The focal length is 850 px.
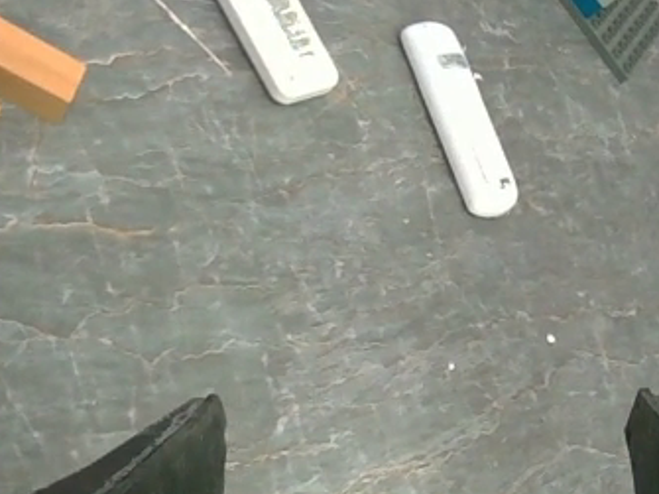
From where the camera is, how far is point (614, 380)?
600mm

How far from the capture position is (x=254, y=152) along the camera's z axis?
0.499 meters

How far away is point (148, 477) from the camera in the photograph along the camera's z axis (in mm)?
110

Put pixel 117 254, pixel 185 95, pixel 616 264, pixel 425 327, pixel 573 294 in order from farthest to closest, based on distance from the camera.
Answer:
pixel 616 264 > pixel 573 294 > pixel 425 327 > pixel 185 95 > pixel 117 254

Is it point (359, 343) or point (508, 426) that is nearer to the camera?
point (359, 343)

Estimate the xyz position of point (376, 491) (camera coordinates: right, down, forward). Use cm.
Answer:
(2.6, 13.5, 46.0)

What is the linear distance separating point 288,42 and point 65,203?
0.543 feet

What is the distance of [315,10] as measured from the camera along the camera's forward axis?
567mm

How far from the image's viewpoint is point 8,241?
407 mm

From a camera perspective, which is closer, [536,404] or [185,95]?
[185,95]

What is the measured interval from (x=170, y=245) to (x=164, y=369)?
66 mm

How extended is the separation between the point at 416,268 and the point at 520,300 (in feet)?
0.297

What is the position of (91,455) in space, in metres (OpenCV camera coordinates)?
(-0.106, 0.094, 0.391)

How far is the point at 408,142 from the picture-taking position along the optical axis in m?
0.569

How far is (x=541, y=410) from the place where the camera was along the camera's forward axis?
550 mm

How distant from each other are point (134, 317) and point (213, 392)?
0.053m

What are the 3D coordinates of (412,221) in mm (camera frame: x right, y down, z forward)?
(54, -16, 546)

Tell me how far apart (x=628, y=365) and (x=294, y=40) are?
1.108ft

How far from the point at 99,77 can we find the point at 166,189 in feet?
0.218

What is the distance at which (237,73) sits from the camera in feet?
1.683

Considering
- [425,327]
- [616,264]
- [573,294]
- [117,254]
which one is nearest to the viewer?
[117,254]

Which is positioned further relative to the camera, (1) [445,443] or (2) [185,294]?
(1) [445,443]

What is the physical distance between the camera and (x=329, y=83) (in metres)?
0.525
